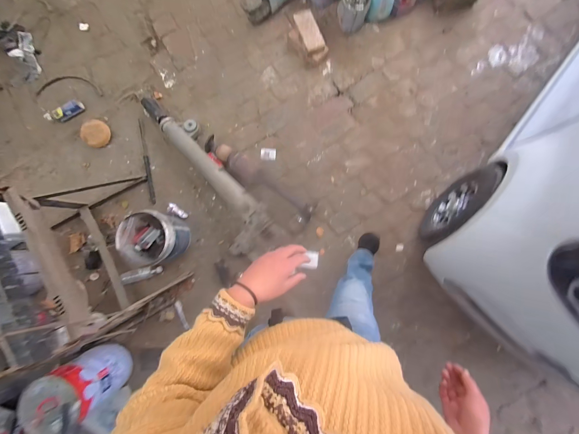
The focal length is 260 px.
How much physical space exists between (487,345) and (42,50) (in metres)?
3.096

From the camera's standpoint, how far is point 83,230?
56.48 inches

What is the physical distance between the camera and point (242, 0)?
1389mm

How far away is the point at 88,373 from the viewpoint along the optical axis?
111.7 centimetres

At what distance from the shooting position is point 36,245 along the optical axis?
92.0 cm

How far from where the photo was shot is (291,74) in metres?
1.498

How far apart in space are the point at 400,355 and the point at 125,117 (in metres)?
2.051

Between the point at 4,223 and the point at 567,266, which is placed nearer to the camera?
the point at 567,266

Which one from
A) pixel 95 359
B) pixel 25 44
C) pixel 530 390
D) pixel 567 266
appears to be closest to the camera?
pixel 567 266

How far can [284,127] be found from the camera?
4.892ft

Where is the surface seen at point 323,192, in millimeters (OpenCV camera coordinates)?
(187, -138, 1442)

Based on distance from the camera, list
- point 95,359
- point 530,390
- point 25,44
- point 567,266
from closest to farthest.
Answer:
point 567,266 → point 95,359 → point 530,390 → point 25,44

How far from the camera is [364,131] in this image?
4.850ft

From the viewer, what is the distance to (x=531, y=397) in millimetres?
1401

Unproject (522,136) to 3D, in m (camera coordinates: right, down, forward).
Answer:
(1.034, -0.360, 1.157)

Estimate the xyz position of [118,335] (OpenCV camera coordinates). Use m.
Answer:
(-0.848, 0.589, 1.296)

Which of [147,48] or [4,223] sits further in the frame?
[147,48]

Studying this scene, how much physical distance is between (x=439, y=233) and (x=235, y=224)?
1014 mm

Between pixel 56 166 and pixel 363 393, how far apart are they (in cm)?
190.5

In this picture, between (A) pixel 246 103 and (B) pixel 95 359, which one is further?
(A) pixel 246 103

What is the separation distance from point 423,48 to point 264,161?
1091 millimetres

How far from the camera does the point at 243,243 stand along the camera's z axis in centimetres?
127.8

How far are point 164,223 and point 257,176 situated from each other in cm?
52.7
